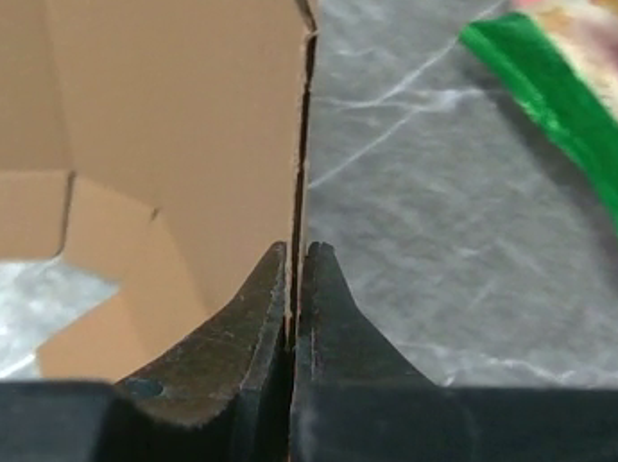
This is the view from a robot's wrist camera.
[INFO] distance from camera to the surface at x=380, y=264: 45.8 cm
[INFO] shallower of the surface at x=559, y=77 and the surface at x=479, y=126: the surface at x=559, y=77
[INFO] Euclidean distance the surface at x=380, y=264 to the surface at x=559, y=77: 15.9 cm
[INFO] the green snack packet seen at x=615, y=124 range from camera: 38.8 cm
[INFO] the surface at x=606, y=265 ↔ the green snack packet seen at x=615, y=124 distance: 12.8 cm
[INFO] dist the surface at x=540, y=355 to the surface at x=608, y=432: 46.6 cm
